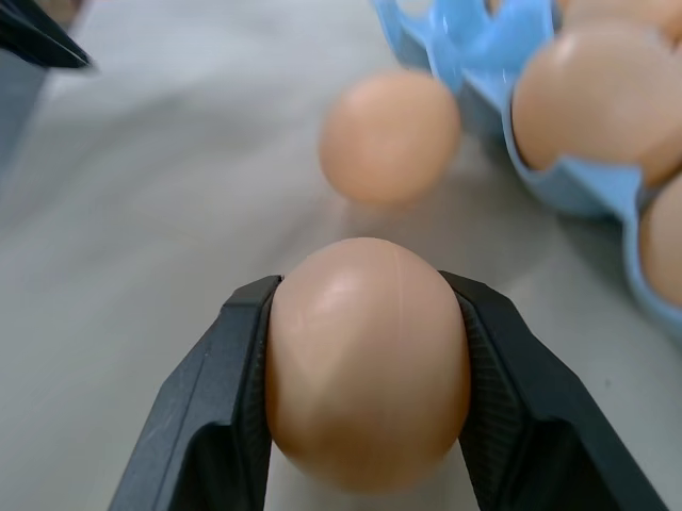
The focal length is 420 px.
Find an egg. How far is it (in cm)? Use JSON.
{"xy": [368, 383], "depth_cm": 6.3}
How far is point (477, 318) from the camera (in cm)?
7.1
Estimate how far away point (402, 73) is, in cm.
12.1
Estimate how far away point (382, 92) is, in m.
0.12
